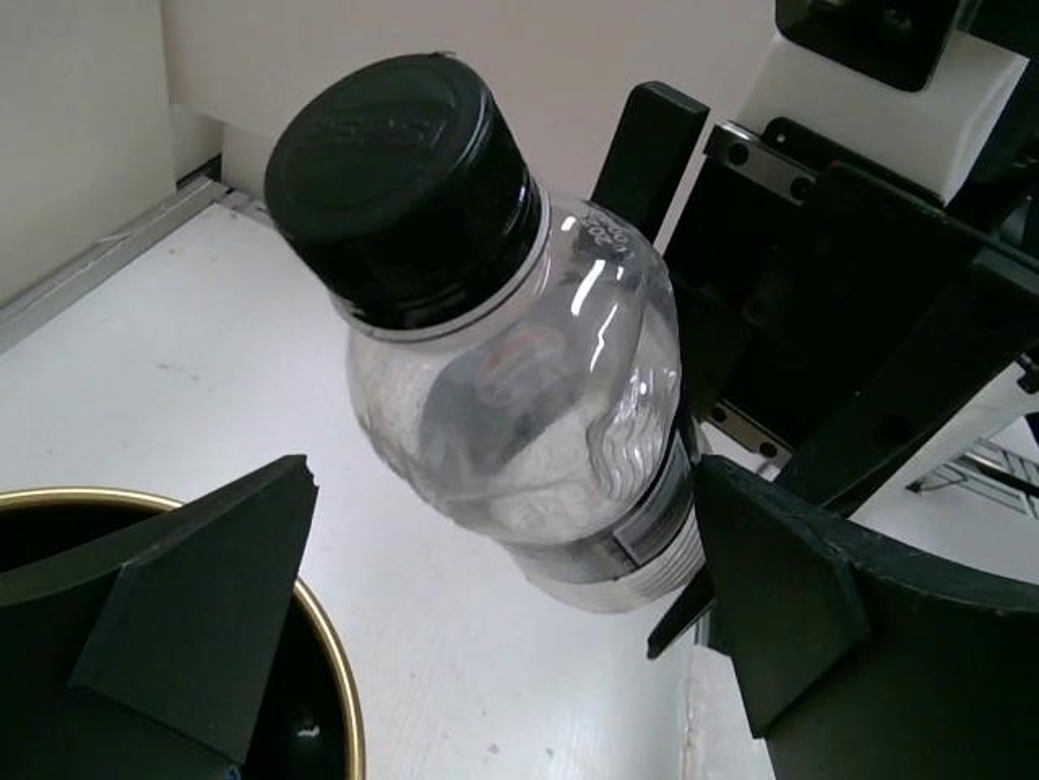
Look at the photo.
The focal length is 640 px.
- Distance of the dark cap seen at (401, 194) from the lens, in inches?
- 2.6 inches.
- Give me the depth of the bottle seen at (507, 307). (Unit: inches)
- 3.2 inches.
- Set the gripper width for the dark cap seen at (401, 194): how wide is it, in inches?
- 1.1 inches.
